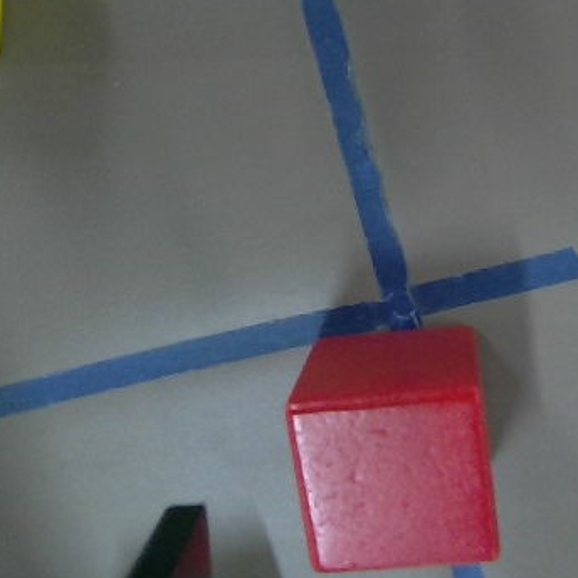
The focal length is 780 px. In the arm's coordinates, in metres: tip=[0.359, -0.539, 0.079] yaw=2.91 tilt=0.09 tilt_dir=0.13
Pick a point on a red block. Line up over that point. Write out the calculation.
Red block: at (385, 409)
Spot straight below the gripper: (442, 447)
Gap right in the image ≈ -0.015 m
Gap up in the image ≈ 0.010 m
Image right, in the arm's axes = (cos(yaw), sin(yaw)) = (cos(2.91), sin(2.91)) = (-0.973, 0.230)
Image up, in the arm's axes = (-sin(yaw), cos(yaw)) = (-0.230, -0.973)
Move = gap right × image right + gap up × image up = -0.015 × (-0.973, 0.230) + 0.010 × (-0.230, -0.973) = (0.012, -0.013) m
Goal = tip + move = (0.359, -0.539) + (0.012, -0.013) = (0.371, -0.552) m
Distance to move = √(0.012² + (-0.013)²) = 0.018 m
Already lined up (within 0.02 m)? 0.018 < 0.02, so yes
